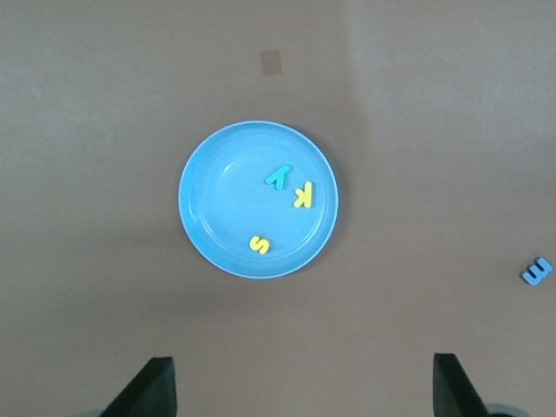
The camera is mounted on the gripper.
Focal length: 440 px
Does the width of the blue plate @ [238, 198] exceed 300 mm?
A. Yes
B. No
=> B
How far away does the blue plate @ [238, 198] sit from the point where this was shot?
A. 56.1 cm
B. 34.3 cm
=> A
